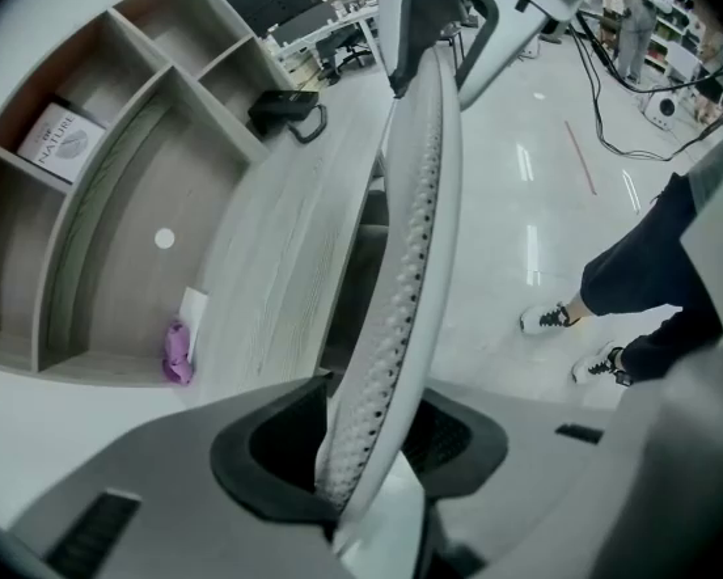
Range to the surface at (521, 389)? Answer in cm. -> 66.5 cm
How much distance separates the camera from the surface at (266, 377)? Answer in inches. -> 11.1 in
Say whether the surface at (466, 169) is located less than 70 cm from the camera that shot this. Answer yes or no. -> no
